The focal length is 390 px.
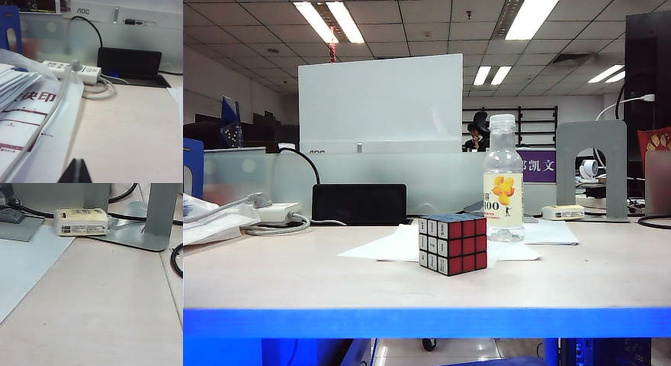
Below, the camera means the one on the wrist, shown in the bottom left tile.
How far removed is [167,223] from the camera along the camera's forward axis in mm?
627

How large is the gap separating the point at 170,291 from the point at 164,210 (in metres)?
0.18

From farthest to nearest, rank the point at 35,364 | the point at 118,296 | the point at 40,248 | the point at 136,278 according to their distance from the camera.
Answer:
the point at 40,248, the point at 136,278, the point at 118,296, the point at 35,364

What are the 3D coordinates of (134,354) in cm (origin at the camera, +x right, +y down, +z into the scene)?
(4.2, 7.7, 38.3)

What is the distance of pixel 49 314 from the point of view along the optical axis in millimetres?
429

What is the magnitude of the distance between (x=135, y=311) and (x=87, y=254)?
0.480ft

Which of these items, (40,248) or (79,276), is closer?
(79,276)

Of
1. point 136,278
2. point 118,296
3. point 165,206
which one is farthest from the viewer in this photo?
point 165,206

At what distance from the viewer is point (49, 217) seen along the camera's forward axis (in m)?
0.66

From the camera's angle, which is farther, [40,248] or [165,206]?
[165,206]

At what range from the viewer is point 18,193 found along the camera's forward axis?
25.94 inches

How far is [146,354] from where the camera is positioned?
38.4 centimetres

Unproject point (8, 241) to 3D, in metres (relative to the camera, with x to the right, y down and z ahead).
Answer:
(-0.118, -0.048, 0.577)

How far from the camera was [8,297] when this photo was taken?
451mm

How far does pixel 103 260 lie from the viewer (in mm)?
548

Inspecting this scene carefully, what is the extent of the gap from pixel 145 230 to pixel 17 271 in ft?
0.78

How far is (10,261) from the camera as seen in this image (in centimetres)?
52.5

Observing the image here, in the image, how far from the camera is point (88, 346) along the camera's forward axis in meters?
0.39

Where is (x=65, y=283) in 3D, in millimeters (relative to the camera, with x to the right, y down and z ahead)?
(-31, 11, 485)

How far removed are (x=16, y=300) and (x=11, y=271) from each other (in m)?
0.07

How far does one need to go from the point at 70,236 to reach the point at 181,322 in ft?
0.80

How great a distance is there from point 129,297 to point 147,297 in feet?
0.07

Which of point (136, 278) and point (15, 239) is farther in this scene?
point (15, 239)
